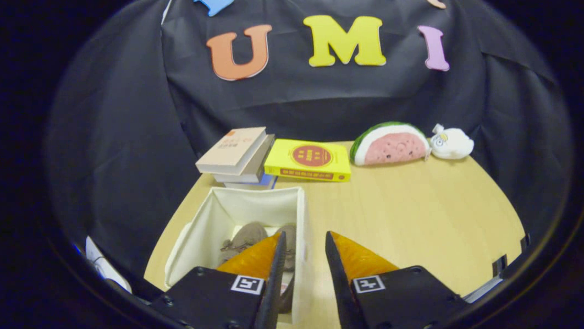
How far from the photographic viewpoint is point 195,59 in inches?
26.69

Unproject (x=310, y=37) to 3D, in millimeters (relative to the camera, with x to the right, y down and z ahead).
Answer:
(62, -651, 589)

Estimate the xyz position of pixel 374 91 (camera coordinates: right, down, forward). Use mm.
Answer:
(376, -390, 689)

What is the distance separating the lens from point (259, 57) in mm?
677

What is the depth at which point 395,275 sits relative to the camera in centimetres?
6.0

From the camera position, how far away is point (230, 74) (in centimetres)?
73.6

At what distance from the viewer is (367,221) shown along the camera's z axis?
1.277 ft

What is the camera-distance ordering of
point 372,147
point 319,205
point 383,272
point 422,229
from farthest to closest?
point 372,147, point 319,205, point 422,229, point 383,272

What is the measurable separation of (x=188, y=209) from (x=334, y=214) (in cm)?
48.0

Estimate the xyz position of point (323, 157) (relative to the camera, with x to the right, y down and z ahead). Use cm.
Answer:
(10.3, -2.6, 58.7)

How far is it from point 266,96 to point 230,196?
62.4 cm

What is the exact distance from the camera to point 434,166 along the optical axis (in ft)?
1.718

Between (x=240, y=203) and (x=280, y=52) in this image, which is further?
(x=280, y=52)

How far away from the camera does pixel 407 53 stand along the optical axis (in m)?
0.527

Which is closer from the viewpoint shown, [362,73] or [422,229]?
[422,229]

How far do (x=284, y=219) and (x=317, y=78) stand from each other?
2.243 ft

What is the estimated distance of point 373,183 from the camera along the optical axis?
51.5 cm

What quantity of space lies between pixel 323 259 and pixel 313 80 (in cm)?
77.6

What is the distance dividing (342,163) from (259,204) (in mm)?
331

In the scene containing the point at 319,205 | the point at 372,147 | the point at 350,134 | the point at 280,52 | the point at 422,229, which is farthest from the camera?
the point at 350,134

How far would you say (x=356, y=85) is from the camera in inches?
27.29

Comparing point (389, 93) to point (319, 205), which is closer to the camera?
point (319, 205)

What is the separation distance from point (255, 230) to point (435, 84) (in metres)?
1.045
